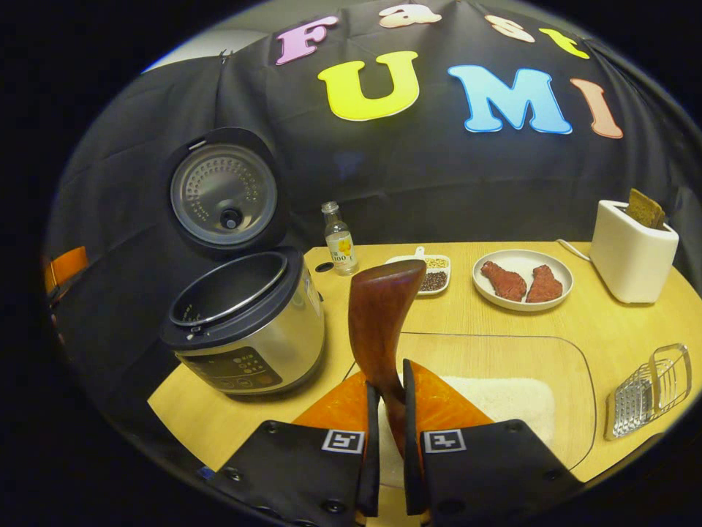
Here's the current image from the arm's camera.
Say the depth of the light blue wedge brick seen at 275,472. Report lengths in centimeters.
This image doesn't seem to have a light blue wedge brick in it.
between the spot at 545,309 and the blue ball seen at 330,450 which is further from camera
No blue ball in view, so I can't say.
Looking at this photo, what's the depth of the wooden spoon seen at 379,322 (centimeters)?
Around 8.8 cm.
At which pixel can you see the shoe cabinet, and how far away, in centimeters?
I can't spot any shoe cabinet.
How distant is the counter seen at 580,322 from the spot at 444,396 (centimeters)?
roughly 35.9 cm
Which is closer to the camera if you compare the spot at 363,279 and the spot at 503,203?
Pretty sure it's the spot at 363,279.
